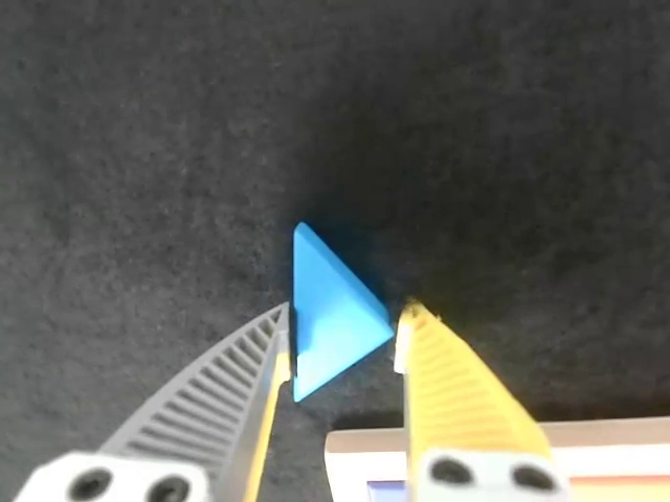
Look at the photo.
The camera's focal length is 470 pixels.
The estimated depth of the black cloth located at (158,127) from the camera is 4.5 in.
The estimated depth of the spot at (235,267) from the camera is 5.1 in.
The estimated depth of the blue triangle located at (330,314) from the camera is 4.8 in.
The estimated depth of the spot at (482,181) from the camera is 4.3 in.
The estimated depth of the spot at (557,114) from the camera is 4.0 in.
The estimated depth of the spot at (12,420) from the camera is 6.5 in.
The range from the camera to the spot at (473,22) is 3.8 in.
